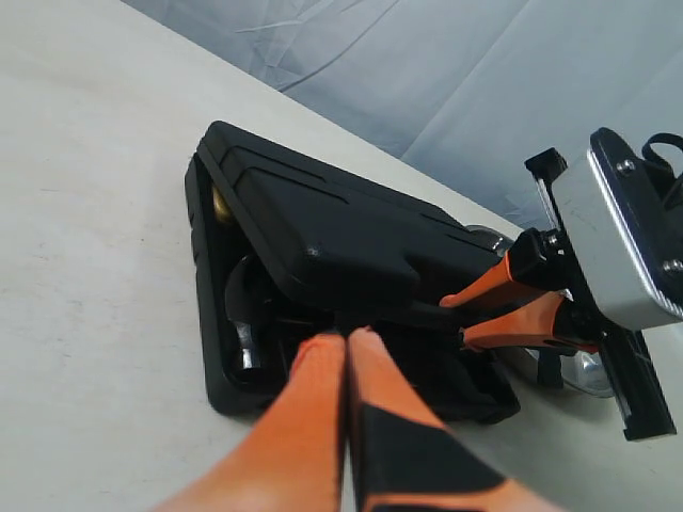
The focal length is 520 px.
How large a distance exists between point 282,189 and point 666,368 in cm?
77.1

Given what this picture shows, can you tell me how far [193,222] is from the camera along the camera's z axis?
37.9cm

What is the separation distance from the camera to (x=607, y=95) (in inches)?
32.51

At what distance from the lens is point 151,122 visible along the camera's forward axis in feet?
1.525

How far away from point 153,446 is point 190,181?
199 millimetres

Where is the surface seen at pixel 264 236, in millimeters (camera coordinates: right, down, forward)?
(-44, 2, 302)

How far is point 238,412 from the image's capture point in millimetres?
301

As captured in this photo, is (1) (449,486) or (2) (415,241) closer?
(1) (449,486)

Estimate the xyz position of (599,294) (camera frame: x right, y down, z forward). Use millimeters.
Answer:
(123, 30, 251)

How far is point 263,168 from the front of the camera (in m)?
0.354

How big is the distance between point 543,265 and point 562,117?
632 mm

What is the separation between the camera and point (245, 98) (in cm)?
61.1

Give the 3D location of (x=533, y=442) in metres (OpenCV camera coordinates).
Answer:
(0.171, 0.186, 0.470)

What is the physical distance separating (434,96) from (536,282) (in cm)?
54.6

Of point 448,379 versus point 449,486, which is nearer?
point 449,486

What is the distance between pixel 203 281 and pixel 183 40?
395mm

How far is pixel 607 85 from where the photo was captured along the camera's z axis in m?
0.814

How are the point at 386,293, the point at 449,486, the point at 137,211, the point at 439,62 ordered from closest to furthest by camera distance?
the point at 449,486 → the point at 386,293 → the point at 137,211 → the point at 439,62

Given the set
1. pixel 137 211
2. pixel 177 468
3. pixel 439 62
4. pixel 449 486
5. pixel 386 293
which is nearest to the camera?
pixel 449 486

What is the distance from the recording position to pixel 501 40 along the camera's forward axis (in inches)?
29.59

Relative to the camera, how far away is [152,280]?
0.341m

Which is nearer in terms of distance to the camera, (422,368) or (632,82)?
(422,368)

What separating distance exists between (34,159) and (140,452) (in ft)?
0.691
